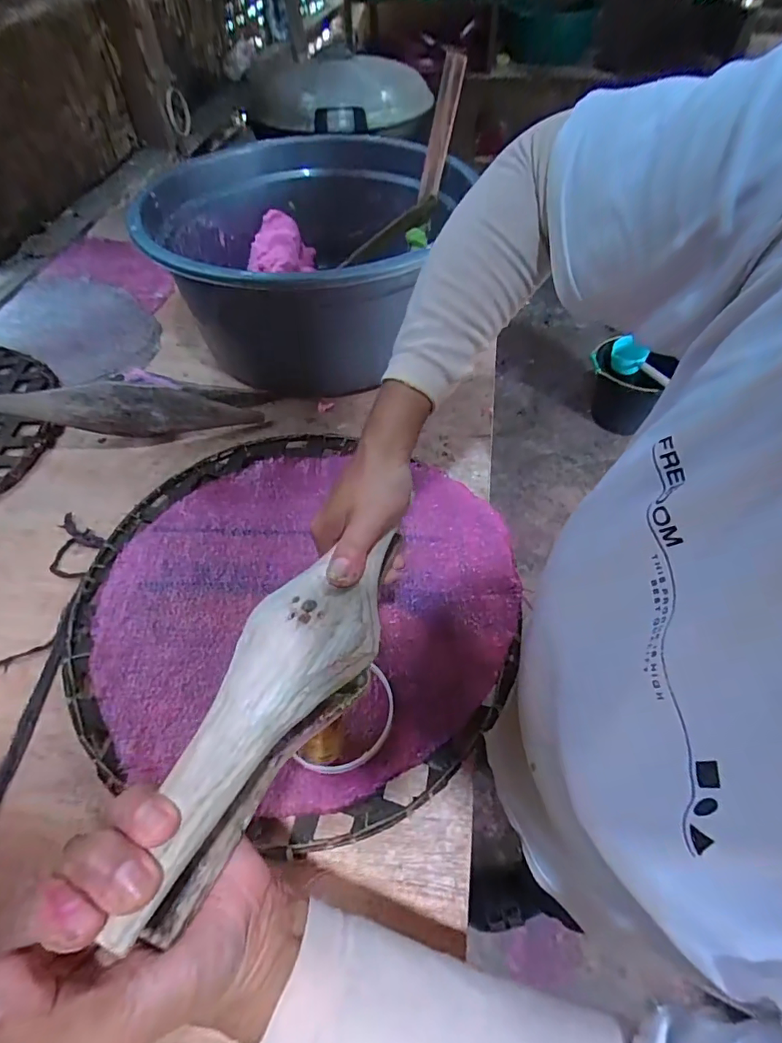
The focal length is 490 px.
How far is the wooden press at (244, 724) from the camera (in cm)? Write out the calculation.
Endpoints: (391, 529), (171, 944)
Actual span ≈ 23.9 cm
Span in the image = √((391 − 171)² + (944 − 529)²) = 470 px
Distance = focal length × actual span ÷ span in the image = 490 × 23.9 ÷ 470 = 24.9 cm
